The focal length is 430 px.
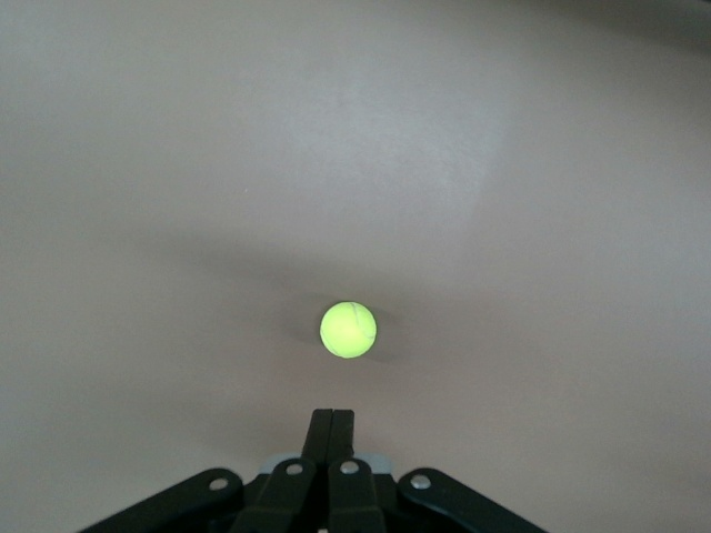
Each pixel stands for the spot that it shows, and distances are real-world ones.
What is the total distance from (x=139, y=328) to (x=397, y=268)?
33.3 cm

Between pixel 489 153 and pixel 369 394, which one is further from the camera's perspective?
pixel 369 394

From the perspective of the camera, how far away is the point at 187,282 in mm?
531

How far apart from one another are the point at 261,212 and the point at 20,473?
1.593ft

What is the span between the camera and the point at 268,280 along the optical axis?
0.53 meters

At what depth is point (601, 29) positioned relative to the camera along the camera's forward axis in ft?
1.58

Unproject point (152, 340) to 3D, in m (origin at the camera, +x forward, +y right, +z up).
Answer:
(0.544, -0.262, -0.088)

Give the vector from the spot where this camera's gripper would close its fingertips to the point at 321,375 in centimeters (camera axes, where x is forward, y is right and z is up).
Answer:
(39.0, -3.8, -7.2)

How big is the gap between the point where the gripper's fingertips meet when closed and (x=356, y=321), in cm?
33.4

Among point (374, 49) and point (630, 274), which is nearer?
point (374, 49)

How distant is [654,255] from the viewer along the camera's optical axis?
0.53 meters

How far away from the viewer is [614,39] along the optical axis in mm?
485

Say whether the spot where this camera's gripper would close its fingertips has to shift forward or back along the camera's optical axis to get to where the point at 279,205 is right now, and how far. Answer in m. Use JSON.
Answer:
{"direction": "forward", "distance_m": 0.352}

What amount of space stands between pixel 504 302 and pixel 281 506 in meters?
0.49

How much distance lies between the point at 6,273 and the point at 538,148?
0.67 m

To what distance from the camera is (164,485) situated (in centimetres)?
58.0

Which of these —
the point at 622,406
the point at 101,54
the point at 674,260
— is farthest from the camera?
the point at 622,406

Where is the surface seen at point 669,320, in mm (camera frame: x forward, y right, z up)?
(546, 397, -63)

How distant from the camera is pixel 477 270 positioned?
532 mm

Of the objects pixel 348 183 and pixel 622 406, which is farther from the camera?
pixel 622 406

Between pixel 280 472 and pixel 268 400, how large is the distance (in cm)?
46.9

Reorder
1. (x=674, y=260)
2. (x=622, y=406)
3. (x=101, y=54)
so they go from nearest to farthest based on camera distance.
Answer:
(x=101, y=54), (x=674, y=260), (x=622, y=406)

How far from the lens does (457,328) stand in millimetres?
545

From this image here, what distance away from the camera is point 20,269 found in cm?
52.7

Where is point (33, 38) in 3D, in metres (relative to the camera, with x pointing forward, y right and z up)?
(0.480, -0.364, 0.261)

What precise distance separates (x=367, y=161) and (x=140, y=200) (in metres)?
0.28

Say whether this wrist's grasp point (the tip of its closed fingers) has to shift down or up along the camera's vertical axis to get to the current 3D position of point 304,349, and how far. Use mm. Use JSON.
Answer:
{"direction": "down", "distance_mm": 37}
